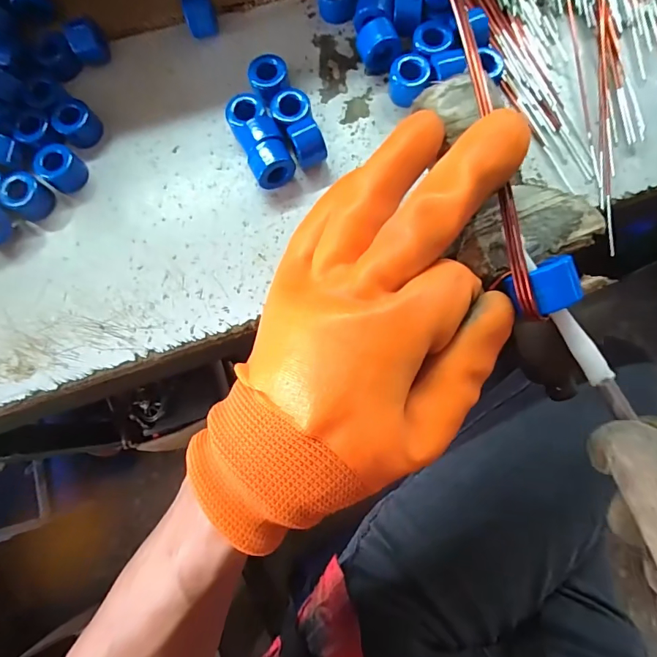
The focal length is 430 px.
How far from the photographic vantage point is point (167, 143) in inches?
12.26

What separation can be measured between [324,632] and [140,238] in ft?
1.16

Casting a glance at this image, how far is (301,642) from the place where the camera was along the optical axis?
392mm

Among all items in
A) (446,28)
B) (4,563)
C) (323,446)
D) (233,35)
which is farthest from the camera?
(4,563)

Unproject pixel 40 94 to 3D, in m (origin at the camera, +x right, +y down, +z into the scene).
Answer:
(-0.206, -0.168, 0.310)

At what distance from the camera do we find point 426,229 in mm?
173

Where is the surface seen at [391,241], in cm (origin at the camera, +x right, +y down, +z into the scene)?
(2.6, -3.5, 17.7)

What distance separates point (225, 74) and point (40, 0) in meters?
0.15

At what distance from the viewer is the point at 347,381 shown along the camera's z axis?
0.16 m

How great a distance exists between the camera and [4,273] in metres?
0.30

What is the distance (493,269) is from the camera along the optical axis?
18.8 cm

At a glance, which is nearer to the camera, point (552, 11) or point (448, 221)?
point (448, 221)

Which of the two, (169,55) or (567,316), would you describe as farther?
(169,55)

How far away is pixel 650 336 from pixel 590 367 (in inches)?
42.10

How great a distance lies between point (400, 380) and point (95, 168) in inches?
11.00

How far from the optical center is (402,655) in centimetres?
35.3

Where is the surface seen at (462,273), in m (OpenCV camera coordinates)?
(0.054, -0.022, 0.176)

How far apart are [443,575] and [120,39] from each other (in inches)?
19.90

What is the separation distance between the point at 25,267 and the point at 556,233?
1.069 feet

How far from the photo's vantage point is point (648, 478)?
17.1cm

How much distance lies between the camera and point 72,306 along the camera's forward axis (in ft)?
0.95

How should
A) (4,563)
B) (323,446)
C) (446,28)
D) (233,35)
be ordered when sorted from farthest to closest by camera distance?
(4,563)
(233,35)
(446,28)
(323,446)

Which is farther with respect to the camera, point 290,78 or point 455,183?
point 290,78
